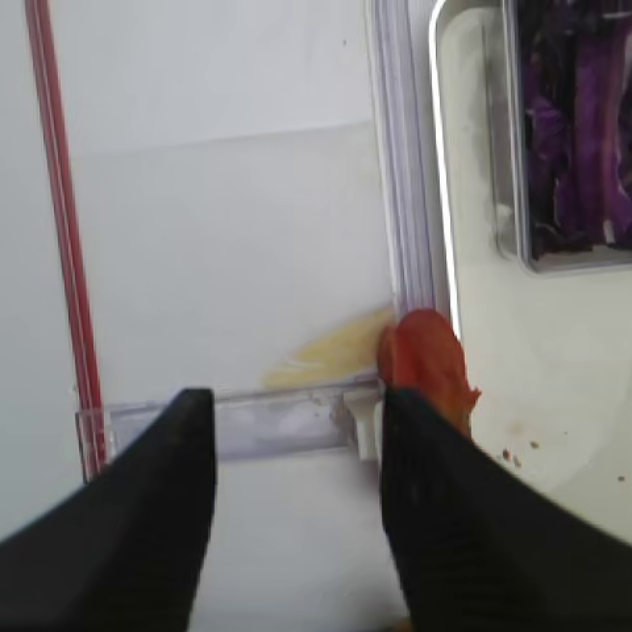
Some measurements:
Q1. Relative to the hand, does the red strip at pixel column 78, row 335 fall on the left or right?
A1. Should be left.

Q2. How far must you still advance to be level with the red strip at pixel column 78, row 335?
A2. It's 19.4 centimetres.

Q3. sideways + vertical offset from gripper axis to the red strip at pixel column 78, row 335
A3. It's 10.8 centimetres left and 7.2 centimetres down.

